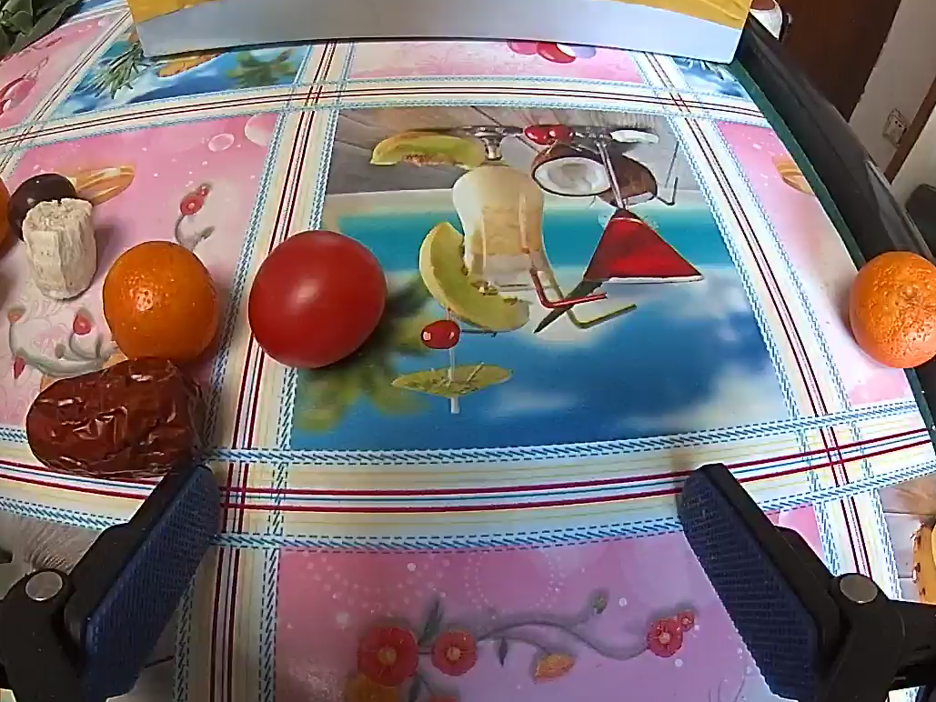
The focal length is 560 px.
The horizontal direction the orange at (163, 306) must move in the image to reach the tomato at (319, 295) is right.
direction to move the tomato at (319, 295) to reach the dark fruit at (41, 187), left or right: left
Vertical direction in the photo, the orange at (163, 306) to the dark fruit at (41, 187): up.
Considering only the image's vertical axis, the way the dark fruit at (41, 187) lies from the tomato at (319, 295) is up.
